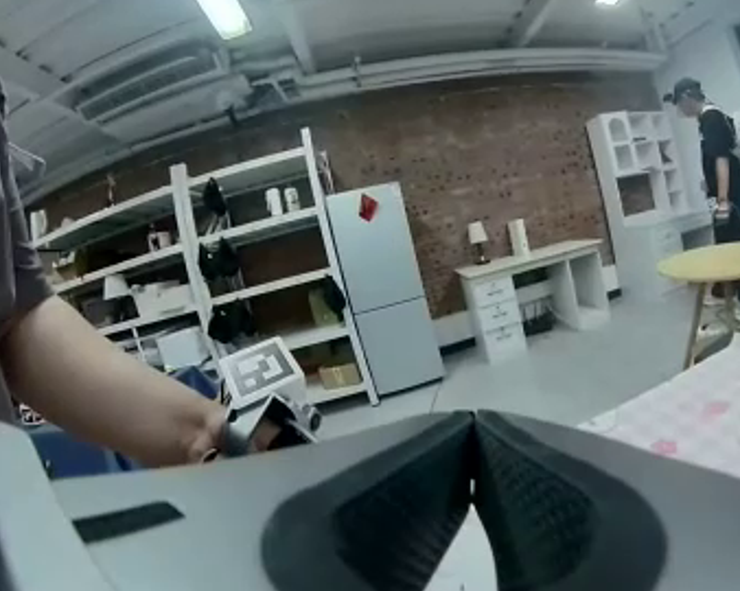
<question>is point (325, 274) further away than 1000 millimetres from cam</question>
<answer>Yes</answer>
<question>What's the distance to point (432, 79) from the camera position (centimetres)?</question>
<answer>250.5 centimetres from the camera.</answer>
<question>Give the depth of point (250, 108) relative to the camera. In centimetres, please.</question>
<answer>Point (250, 108) sits about 269.0 centimetres away.</answer>
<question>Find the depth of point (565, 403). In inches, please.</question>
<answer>The depth is 62.4 inches.</answer>
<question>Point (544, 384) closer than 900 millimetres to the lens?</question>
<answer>No</answer>
